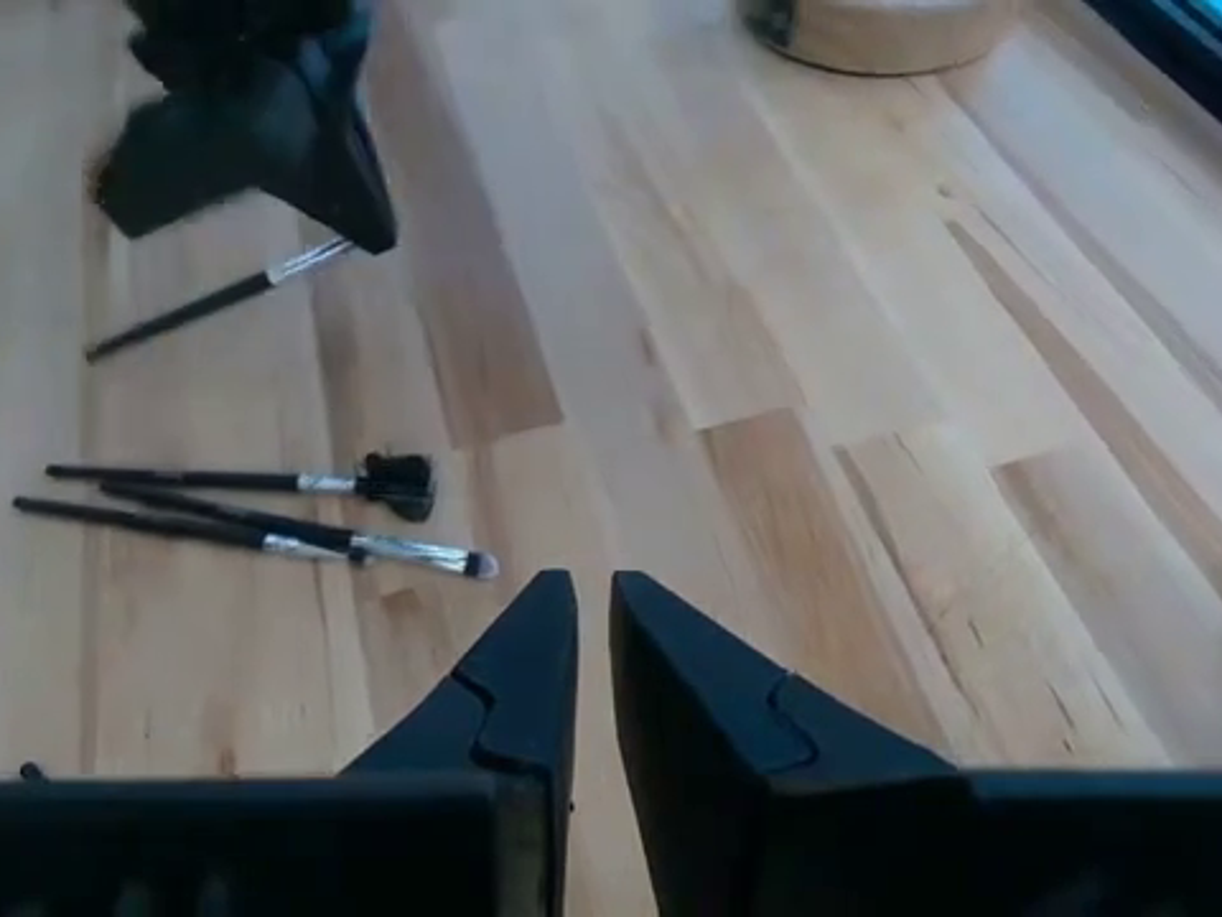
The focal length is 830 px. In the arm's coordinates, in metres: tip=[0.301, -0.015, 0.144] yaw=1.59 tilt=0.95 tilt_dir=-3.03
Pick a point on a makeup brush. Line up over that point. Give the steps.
Makeup brush: at (467, 561)
Spot straight below the gripper: (631, 823)
Error right in the picture ~ -0.049 m
Error up in the picture ~ 0.084 m
Picture right, in the arm's axes = (cos(yaw), sin(yaw)) = (cos(1.59), sin(1.59)) = (-0.019, 1.000)
Picture up, in the arm's axes = (-sin(yaw), cos(yaw)) = (-1.000, -0.019)
Move = error right * picture right + error up * picture up = -0.049 * (-0.019, 1.000) + 0.084 * (-1.000, -0.019) = (-0.083, -0.051) m
New position = tip + move = (0.301, -0.015) + (-0.083, -0.051) = (0.218, -0.066) m
Length of the move = sqrt((-0.083)**2 + (-0.051)**2) = 0.097 m
Lined up before moving (within 0.02 m)? 0.097 >= 0.02, so no
